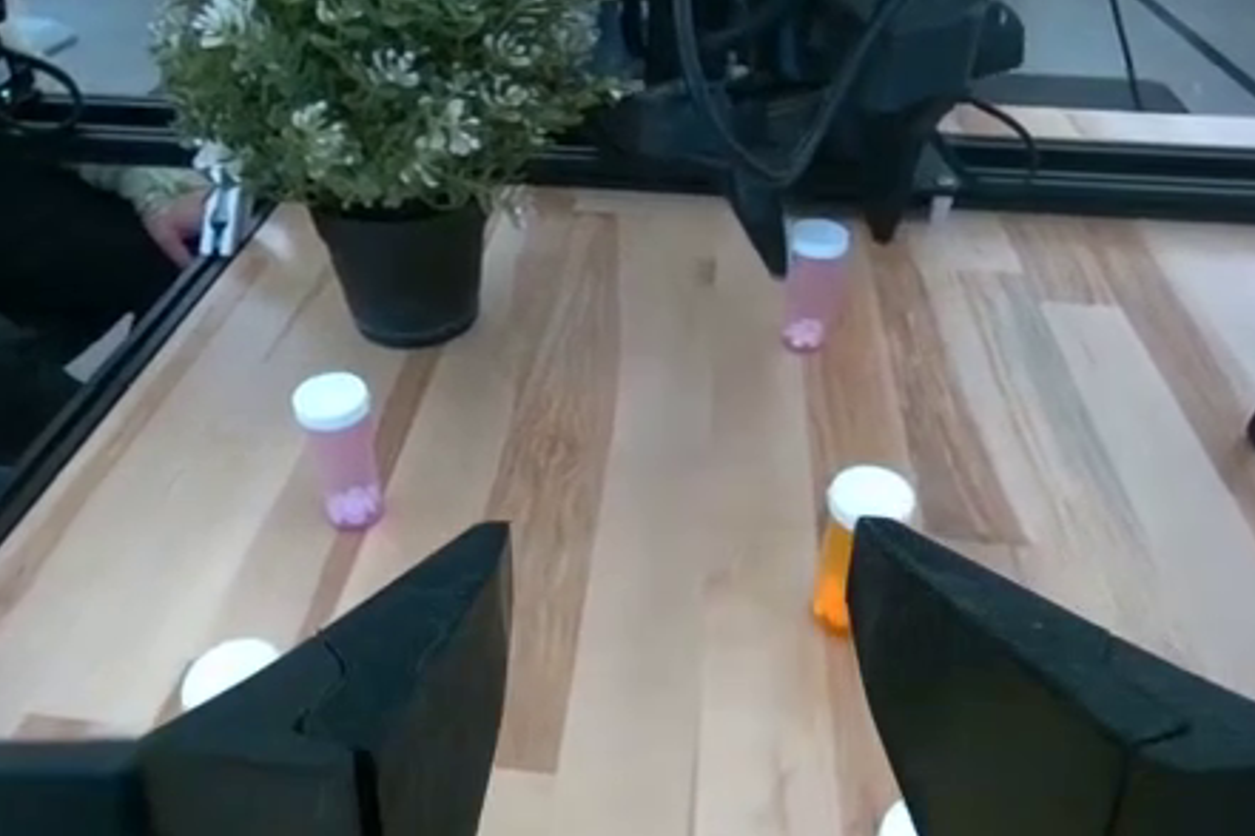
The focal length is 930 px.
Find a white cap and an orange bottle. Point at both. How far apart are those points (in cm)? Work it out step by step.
White cap: at (331, 399), depth ≈ 33.7 cm
Orange bottle: at (866, 493), depth ≈ 29.8 cm
Offset in the image plane ≈ 18.6 cm
Depth offset = 33.7 - 29.8 = 3.9 cm
Straight-line distance = √(offset in the image plane² + depth offset²) = √(18.6² + 3.9²) = 19.0 cm
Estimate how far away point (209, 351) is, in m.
0.463
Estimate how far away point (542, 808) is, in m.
0.279
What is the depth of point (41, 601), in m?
0.339
